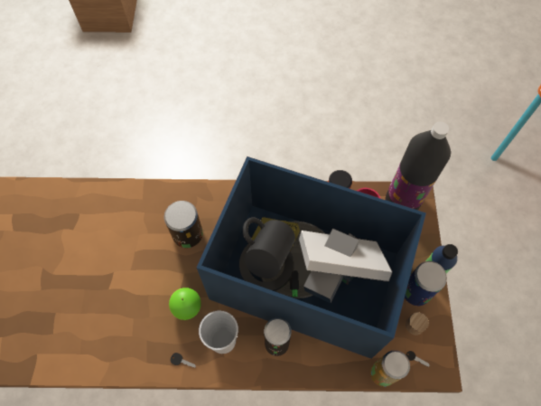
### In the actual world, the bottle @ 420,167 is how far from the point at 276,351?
approx. 18.8 inches

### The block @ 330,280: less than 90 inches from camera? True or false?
true

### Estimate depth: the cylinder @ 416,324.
approx. 42.6 inches

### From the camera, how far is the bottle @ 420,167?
approx. 40.8 inches

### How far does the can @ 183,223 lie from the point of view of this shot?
approx. 43.5 inches

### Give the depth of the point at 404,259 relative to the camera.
approx. 40.6 inches

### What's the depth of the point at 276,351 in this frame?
approx. 40.6 inches

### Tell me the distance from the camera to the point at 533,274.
approx. 76.6 inches

